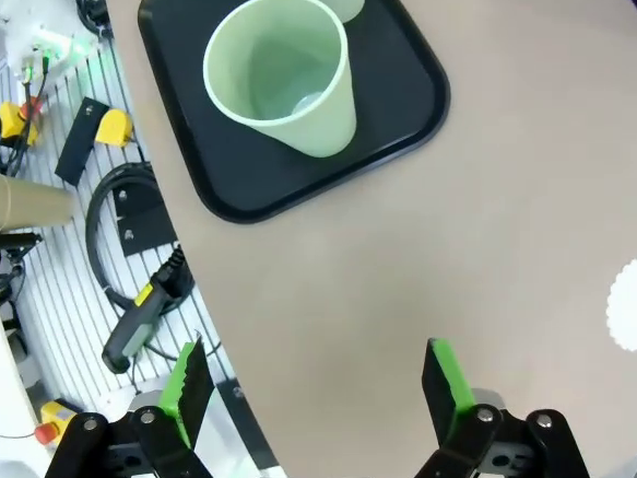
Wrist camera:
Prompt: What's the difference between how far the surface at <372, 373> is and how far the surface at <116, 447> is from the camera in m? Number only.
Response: 0.281

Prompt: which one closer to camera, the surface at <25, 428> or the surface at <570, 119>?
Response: surface at <570, 119>

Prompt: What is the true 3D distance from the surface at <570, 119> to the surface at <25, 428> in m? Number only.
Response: 0.965

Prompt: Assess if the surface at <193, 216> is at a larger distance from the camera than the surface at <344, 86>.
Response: yes

